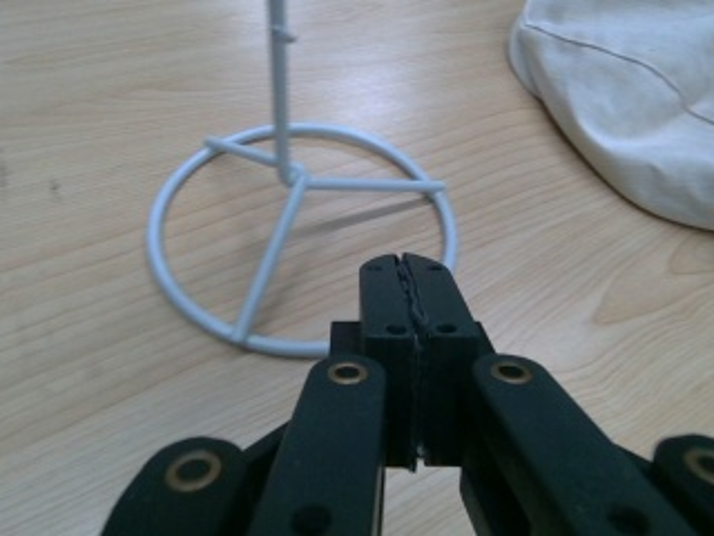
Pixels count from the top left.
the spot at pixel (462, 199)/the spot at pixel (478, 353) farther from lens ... spot at pixel (462, 199)
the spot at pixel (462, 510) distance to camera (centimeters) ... 16
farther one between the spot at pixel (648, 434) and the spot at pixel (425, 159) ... spot at pixel (425, 159)
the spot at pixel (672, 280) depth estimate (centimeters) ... 23
